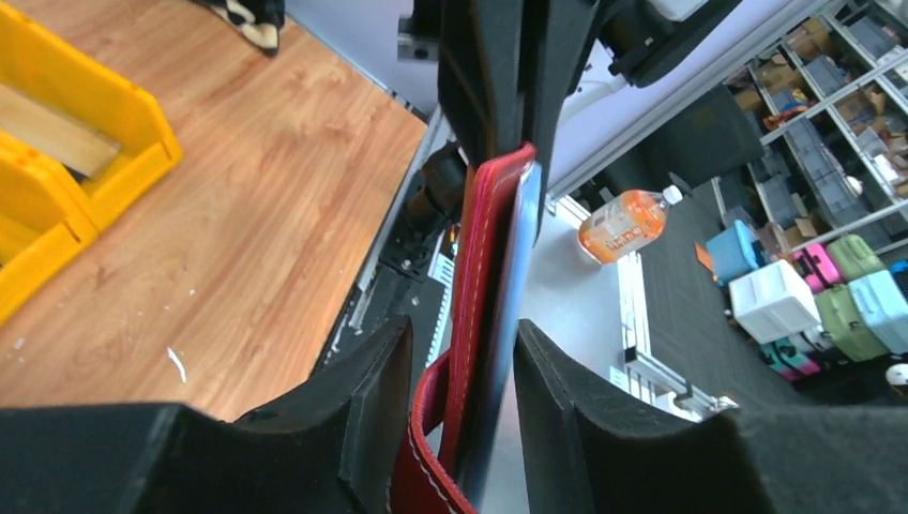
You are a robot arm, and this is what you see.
### How wide should I open the fingers to get around the orange bottle located at x=625, y=224? Measure in inches. A rough figure will do. Don't use digits.
four inches

### What would the orange bottle located at x=625, y=224 measure tip to tip? Measure in inches. A rough figure will do. Don't use digits.
eight inches

